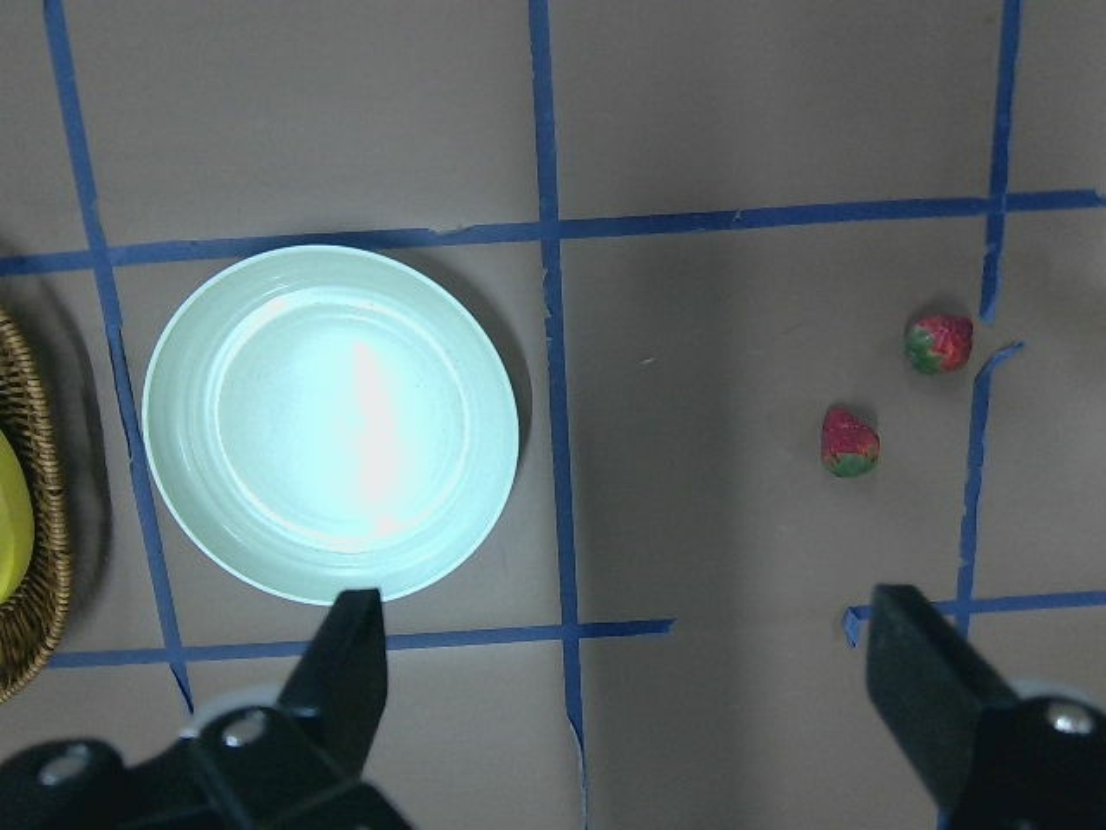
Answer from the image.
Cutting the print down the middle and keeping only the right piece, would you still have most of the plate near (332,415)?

no

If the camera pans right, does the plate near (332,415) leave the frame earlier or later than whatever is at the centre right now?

earlier

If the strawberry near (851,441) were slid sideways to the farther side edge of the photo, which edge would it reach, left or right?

left

